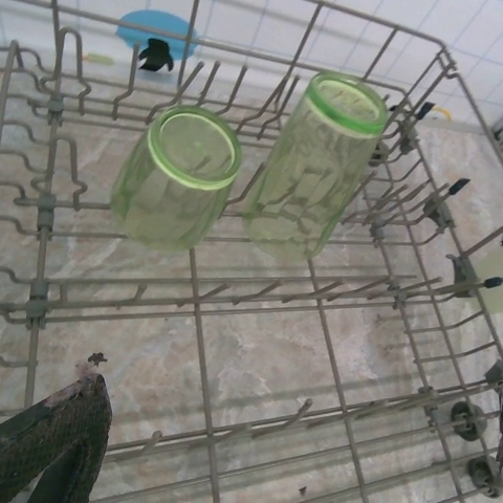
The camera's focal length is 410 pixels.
Pushing the translucent green tumbler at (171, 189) from its right side in the image, would it travel toward the middle or the edge of the photo?
the edge
Would you disagree or agree that, from the camera's view, the translucent green tumbler is not on the gripper's right?
agree
